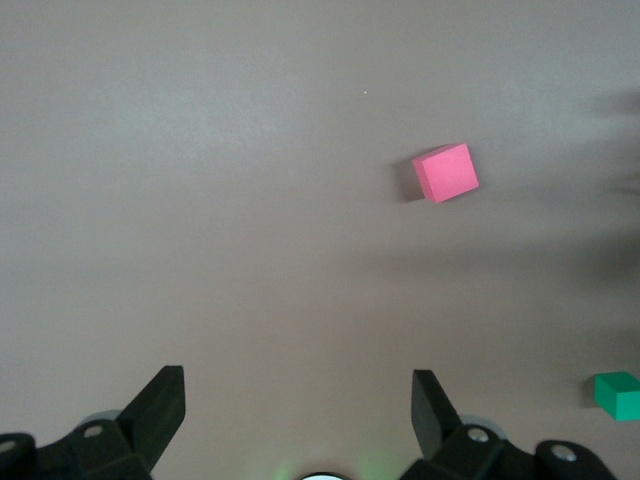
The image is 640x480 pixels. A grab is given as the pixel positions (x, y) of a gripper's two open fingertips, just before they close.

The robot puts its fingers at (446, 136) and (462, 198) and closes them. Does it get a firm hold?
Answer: Yes

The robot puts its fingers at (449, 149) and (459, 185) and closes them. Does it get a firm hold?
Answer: No

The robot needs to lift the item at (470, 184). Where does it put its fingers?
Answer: [[440, 142], [449, 200]]

